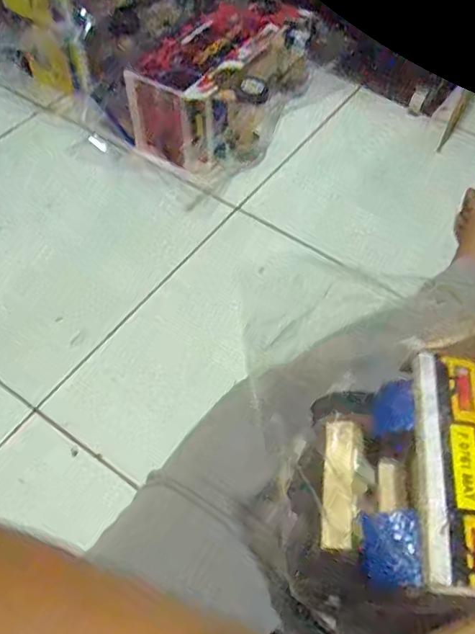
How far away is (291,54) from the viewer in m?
0.860

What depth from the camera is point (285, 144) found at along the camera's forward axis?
0.878m

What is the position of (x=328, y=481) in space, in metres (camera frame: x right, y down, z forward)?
(0.054, 0.098, 0.313)

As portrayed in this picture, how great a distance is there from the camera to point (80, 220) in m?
0.763

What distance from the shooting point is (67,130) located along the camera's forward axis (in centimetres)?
83.4

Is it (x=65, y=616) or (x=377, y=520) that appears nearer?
(x=65, y=616)

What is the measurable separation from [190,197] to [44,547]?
2.032 feet

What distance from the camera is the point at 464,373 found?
11.57 inches

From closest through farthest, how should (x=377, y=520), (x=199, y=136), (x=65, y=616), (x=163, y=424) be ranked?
1. (x=65, y=616)
2. (x=377, y=520)
3. (x=163, y=424)
4. (x=199, y=136)

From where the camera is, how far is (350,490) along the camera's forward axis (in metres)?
0.307

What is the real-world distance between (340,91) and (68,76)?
0.475 m

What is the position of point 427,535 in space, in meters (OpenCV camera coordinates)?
(0.090, 0.103, 0.249)

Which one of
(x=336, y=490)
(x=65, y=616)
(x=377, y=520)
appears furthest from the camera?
(x=336, y=490)

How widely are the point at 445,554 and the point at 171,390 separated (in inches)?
17.08

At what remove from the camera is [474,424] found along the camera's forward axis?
0.279 m

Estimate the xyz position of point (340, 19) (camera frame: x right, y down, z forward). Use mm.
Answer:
(179, -519, 928)

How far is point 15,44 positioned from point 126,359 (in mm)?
613

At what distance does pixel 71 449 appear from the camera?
0.585 meters

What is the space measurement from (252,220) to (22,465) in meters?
0.449

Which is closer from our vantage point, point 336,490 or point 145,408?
point 336,490

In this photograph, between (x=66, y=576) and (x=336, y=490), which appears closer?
(x=66, y=576)

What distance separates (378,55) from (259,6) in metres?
0.231

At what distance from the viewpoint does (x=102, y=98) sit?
820 mm
